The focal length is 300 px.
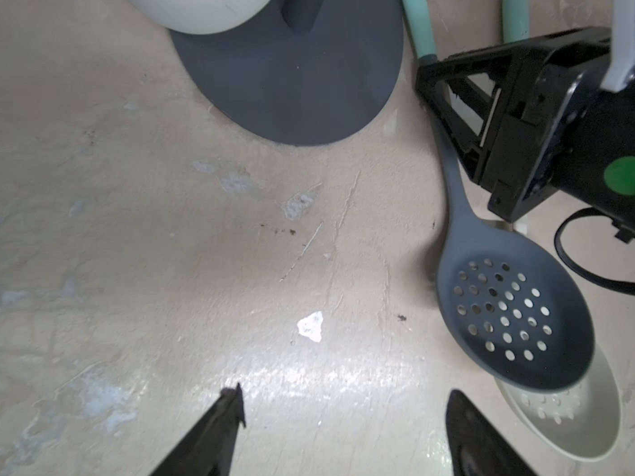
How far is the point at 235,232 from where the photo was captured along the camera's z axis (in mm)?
172

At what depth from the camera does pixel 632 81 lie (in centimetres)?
10.4

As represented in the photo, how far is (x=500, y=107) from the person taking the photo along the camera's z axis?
5.15 inches

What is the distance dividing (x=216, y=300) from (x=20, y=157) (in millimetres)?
105

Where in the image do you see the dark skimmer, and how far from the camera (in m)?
[513, 311], 0.191 m

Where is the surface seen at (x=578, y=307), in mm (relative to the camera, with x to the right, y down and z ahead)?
(170, 42, 183)

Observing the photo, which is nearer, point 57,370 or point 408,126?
point 57,370

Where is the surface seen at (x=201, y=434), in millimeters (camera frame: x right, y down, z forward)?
(-27, 44, 76)

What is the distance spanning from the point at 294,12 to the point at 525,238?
202mm

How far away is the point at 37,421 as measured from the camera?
15.4 cm

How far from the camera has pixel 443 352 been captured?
21.1 cm

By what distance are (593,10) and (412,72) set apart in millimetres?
197

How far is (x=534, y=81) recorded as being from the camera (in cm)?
11.6

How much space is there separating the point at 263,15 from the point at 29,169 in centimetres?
13.2

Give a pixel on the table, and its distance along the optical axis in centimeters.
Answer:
(114, 259), 15.8 centimeters

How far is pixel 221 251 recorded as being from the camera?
170 mm

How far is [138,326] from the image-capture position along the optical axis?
0.16 metres

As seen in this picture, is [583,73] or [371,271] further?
[371,271]

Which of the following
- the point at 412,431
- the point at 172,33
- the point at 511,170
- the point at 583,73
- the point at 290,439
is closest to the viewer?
the point at 583,73

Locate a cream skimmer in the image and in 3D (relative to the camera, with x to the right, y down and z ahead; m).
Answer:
[571, 419], at (0.172, 0.115, 0.192)
